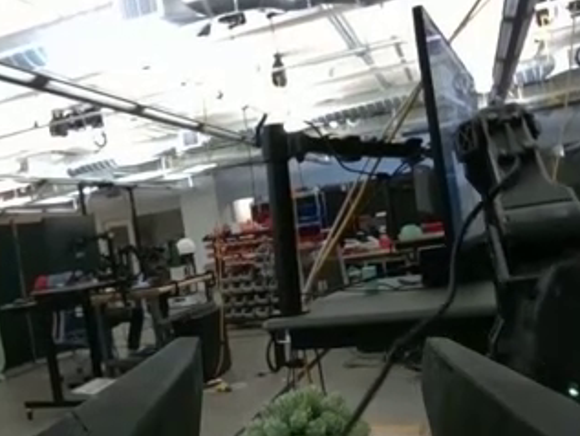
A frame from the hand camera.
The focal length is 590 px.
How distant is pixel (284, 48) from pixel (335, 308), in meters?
Roughly 4.25 meters
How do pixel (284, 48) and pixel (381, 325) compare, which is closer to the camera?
Pixel (381, 325)
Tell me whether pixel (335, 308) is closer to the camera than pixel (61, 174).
Yes
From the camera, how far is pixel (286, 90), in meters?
Roughly 5.37 meters
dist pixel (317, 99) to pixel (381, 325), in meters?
Roughly 4.43 meters
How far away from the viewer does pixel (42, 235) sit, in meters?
Roughly 5.23 meters
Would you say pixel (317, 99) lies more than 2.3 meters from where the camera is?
Yes
